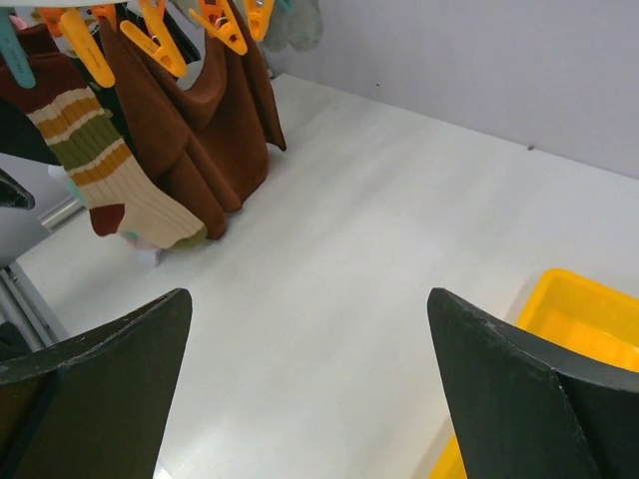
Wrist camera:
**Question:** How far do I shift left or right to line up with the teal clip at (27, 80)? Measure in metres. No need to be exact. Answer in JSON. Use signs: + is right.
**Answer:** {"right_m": -0.26}

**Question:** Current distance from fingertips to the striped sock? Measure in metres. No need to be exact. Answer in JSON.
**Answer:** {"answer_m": 0.36}

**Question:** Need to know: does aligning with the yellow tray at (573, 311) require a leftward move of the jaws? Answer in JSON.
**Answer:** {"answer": false}

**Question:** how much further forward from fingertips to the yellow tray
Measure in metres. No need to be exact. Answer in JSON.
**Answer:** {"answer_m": 0.15}

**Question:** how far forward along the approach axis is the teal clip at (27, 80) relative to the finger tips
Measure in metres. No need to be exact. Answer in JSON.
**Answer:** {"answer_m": 0.25}

